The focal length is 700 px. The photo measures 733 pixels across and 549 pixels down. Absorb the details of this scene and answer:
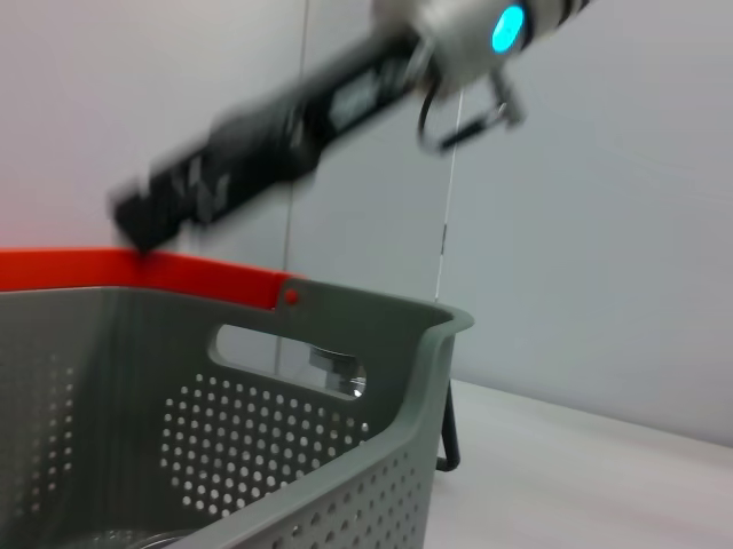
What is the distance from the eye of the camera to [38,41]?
0.41 metres

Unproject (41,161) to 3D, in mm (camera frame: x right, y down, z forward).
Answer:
(-193, -72, 429)

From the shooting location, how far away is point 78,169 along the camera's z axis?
1.479 feet

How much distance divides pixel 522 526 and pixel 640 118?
21.07 inches

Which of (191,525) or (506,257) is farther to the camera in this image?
(506,257)

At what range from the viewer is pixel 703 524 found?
0.59 meters

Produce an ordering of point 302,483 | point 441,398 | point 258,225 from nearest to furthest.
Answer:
point 302,483, point 441,398, point 258,225

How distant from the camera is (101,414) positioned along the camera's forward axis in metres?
0.45

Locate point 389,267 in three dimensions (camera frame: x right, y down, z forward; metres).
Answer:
(0.037, -0.014, 0.827)

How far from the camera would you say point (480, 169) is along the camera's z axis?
0.95 metres

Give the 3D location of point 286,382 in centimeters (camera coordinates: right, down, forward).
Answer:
(-4.4, 6.3, 42.0)

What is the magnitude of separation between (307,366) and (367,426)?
275 mm

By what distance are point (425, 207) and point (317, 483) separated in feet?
2.28

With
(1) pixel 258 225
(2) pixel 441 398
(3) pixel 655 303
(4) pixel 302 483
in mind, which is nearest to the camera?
(4) pixel 302 483

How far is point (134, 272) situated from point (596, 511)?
1.382 ft

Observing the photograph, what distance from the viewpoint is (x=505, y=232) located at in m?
0.94

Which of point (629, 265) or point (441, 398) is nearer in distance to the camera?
point (441, 398)

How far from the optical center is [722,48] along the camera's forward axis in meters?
0.80

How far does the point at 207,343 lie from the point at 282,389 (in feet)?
0.20

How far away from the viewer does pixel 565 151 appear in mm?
895

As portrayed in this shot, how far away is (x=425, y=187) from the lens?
0.88 meters

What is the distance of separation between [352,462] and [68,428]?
26.9 centimetres

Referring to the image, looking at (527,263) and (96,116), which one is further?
(527,263)
